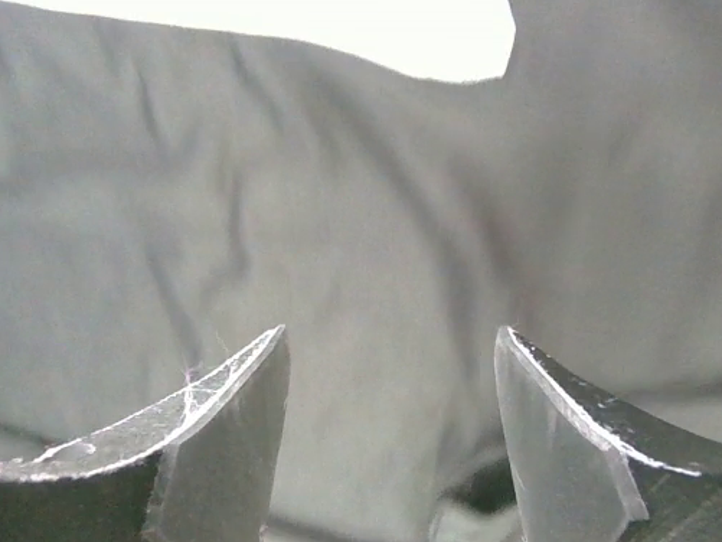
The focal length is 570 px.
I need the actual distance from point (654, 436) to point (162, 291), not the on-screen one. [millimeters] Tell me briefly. The distance is about 246 millimetres.
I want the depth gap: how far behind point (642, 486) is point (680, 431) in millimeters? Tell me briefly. My estimate is 21 millimetres.
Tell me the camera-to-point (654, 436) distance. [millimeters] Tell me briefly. About 77 millimetres.
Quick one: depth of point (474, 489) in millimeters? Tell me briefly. Looks like 246 millimetres.
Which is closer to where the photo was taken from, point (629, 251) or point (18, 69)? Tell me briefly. Point (629, 251), it seems.
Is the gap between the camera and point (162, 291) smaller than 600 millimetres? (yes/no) yes
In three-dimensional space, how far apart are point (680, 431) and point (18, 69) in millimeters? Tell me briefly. Best guess: 327 millimetres.
